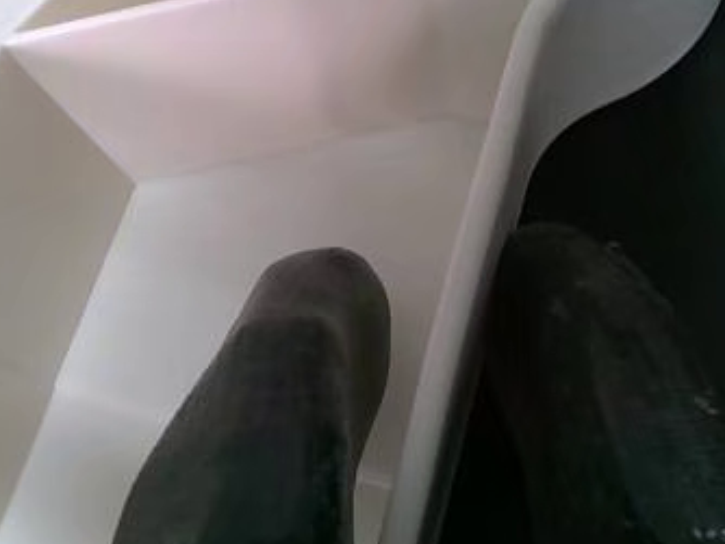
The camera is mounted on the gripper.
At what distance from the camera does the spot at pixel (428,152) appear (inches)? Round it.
5 in

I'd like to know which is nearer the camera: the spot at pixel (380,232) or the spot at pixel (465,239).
the spot at pixel (465,239)

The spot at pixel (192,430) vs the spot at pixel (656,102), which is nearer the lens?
the spot at pixel (192,430)

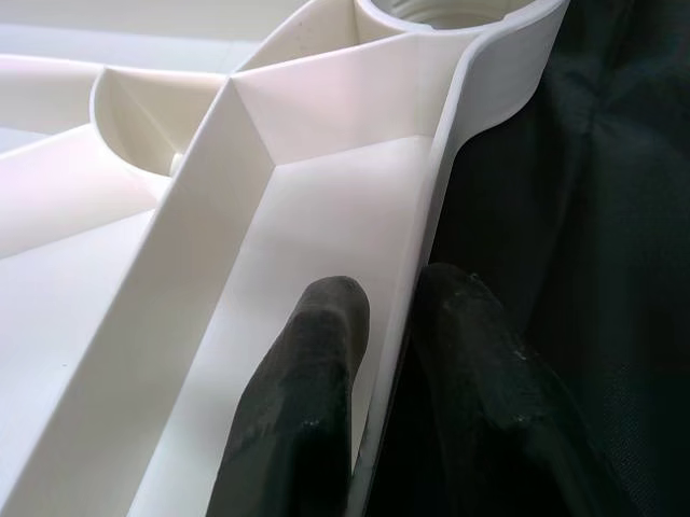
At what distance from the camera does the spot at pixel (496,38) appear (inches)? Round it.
4 in

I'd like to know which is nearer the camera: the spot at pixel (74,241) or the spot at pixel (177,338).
the spot at pixel (177,338)

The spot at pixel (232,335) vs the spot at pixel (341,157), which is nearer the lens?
the spot at pixel (232,335)

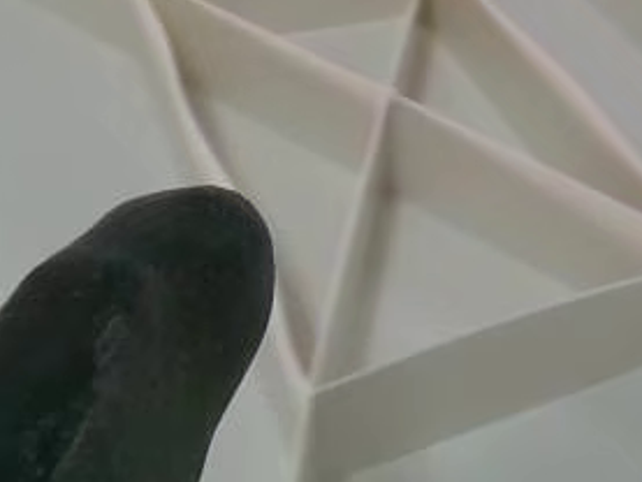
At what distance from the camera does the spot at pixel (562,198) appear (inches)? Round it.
9 in

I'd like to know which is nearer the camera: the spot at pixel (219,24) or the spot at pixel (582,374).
the spot at pixel (582,374)

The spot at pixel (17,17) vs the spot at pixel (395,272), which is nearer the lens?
the spot at pixel (395,272)

